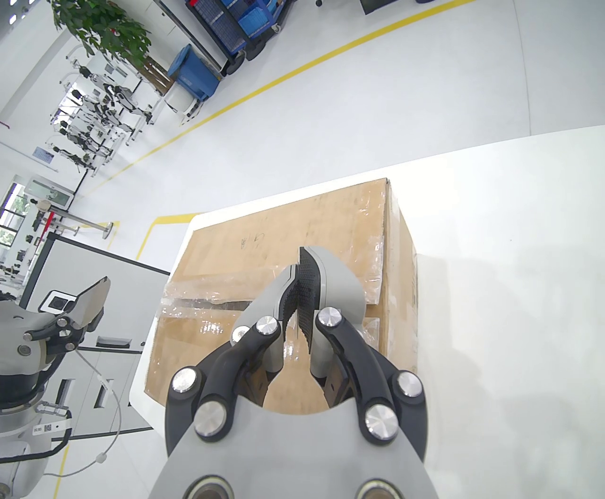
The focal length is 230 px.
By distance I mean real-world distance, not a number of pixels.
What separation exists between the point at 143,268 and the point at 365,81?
1.702 meters

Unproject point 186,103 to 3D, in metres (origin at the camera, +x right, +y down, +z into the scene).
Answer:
(-1.525, -1.989, 2.972)

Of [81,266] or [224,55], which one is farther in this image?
[224,55]

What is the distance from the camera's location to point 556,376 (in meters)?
0.207

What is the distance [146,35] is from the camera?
2396 millimetres

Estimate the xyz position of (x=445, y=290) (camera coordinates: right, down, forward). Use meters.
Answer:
(0.181, 0.048, 0.288)

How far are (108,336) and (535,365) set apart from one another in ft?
3.774

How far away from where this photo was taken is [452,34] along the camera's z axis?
1232 mm

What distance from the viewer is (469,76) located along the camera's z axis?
42.35 inches

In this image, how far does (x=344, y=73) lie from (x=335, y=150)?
0.738m

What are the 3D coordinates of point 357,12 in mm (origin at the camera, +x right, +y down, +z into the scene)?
(498, -2115, 1872)

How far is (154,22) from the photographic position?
2.355 meters

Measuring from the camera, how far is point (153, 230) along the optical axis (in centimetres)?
234.1

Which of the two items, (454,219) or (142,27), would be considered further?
(142,27)

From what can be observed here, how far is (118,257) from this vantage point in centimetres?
87.5

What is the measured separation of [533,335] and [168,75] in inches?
148.73

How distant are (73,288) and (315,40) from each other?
8.711ft

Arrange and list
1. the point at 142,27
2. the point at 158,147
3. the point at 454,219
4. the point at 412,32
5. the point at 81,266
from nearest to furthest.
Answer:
the point at 454,219 → the point at 81,266 → the point at 412,32 → the point at 142,27 → the point at 158,147

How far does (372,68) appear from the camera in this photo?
4.896 feet

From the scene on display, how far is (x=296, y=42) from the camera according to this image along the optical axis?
7.423 feet

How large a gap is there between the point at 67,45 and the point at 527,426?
6632mm

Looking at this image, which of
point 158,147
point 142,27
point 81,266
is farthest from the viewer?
point 158,147

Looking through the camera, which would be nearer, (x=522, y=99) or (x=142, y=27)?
(x=522, y=99)
